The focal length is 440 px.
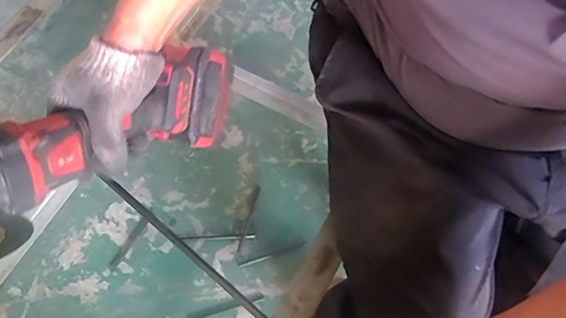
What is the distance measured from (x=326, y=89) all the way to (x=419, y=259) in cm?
19.1

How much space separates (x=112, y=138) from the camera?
404mm

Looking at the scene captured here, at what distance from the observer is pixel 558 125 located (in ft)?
1.31

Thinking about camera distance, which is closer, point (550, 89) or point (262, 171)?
point (550, 89)

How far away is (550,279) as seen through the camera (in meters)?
0.49

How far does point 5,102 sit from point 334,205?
3.928 ft

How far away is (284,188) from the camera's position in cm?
116.8

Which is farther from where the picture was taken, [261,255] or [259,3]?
[259,3]

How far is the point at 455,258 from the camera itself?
0.45 meters

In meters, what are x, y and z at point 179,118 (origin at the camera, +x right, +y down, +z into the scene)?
(-0.120, -0.046, 0.502)

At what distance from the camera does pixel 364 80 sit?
1.473 feet

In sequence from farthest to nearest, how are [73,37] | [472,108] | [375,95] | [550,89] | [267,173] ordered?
[73,37] > [267,173] > [375,95] > [472,108] > [550,89]

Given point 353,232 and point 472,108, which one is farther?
point 353,232

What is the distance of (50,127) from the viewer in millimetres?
370

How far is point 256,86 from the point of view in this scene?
1.08 meters

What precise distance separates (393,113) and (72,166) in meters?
0.30

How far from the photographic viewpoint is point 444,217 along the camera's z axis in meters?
0.44

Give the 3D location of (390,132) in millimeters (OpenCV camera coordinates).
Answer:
(100, -24, 448)

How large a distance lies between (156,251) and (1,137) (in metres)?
0.78

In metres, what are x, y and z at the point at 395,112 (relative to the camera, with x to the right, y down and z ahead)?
(0.104, -0.043, 0.447)

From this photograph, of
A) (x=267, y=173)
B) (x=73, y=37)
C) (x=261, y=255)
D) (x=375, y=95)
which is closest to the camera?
(x=375, y=95)

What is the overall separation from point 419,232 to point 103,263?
0.85m

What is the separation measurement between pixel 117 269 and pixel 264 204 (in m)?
0.40
